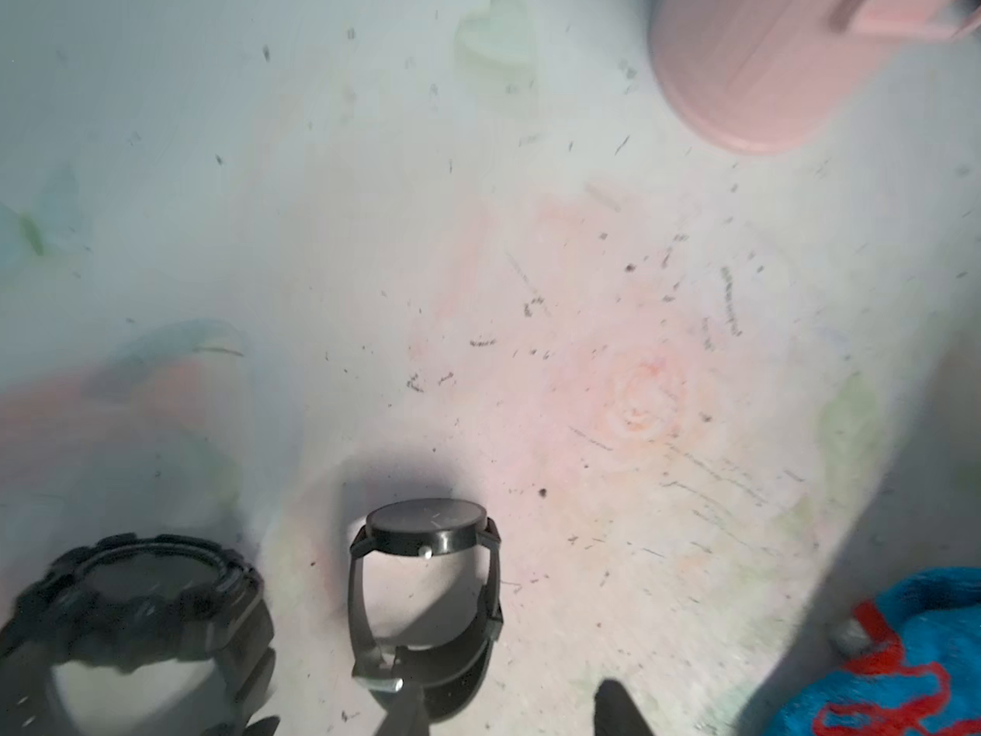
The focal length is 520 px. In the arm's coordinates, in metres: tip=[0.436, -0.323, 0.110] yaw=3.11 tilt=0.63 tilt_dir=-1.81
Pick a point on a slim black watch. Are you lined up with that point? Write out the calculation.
Slim black watch: pixel (422, 597)
Where the gripper would land if it went straight down: (472, 584)
Gap right in the picture ≈ -0.018 m
Gap up in the picture ≈ -0.004 m
Picture right, in the arm's axes = (cos(yaw), sin(yaw)) = (cos(3.11), sin(3.11)) = (-1.000, 0.032)
Picture up, in the arm's axes = (-sin(yaw), cos(yaw)) = (-0.032, -1.000)
Move = gap right × picture right + gap up × picture up = -0.018 × (-1.000, 0.032) + (-0.004) × (-0.032, -1.000) = (0.018, 0.003) m
Goal = tip + move = (0.436, -0.323) + (0.018, 0.003) = (0.454, -0.320) m
Distance to move = √(0.018² + 0.003²) = 0.018 m
Lined up (within 0.02 m)? 0.018 < 0.02, so yes
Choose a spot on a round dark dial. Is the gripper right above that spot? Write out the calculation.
Round dark dial: pixel (419, 528)
Where the gripper would land if it went straight down: (472, 584)
Gap right in the picture ≈ -0.019 m
Gap up in the picture ≈ 0.022 m
Picture right, in the arm's axes = (cos(yaw), sin(yaw)) = (cos(3.11), sin(3.11)) = (-1.000, 0.032)
Picture up, in the arm's axes = (-sin(yaw), cos(yaw)) = (-0.032, -1.000)
Move = gap right × picture right + gap up × picture up = -0.019 × (-1.000, 0.032) + 0.022 × (-0.032, -1.000) = (0.018, -0.023) m
Goal = tip + move = (0.436, -0.323) + (0.018, -0.023) = (0.454, -0.346) m
Distance to move = √(0.018² + (-0.023)²) = 0.029 m
Lined up (within 0.02 m)? 0.029 ≥ 0.02, so no
